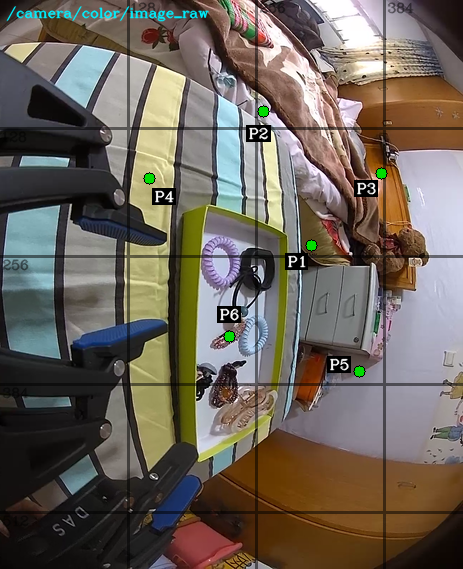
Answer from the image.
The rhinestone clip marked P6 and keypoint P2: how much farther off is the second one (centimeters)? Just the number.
16.7
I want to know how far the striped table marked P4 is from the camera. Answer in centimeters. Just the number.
17.8
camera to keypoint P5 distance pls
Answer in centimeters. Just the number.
104.4
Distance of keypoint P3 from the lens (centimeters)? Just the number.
128.7
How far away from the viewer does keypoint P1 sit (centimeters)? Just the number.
92.9
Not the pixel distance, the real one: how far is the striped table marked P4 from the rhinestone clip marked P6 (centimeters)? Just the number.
18.9
